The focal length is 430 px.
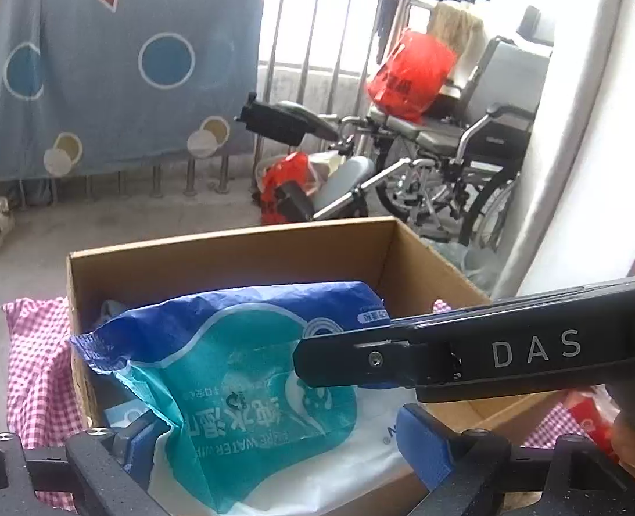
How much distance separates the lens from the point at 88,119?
4.609 feet

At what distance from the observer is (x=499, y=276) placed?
4.123 ft

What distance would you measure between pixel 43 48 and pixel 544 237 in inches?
67.87

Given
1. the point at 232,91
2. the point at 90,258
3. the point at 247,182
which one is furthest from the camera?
the point at 247,182

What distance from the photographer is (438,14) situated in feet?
5.757

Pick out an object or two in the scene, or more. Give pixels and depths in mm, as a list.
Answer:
- pink checked tablecloth [36, 366]: 327 mm
- cardboard box [231, 250]: 424 mm

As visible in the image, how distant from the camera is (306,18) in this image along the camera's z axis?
1.597m

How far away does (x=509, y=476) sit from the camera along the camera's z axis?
8.2 cm

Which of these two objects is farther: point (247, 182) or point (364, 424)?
point (247, 182)

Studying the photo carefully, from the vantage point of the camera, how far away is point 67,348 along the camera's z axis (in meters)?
0.359

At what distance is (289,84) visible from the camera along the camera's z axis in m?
1.743

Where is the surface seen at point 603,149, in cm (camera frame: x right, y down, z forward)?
(71.1, -29.1, 89.5)

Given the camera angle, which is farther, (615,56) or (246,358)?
(615,56)

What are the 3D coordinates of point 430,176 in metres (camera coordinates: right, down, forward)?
(0.335, -0.245, 1.249)

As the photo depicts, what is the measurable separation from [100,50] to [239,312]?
5.143ft

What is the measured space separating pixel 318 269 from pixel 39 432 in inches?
13.12

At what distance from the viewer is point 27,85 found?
121.8 centimetres

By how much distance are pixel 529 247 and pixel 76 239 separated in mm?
1474
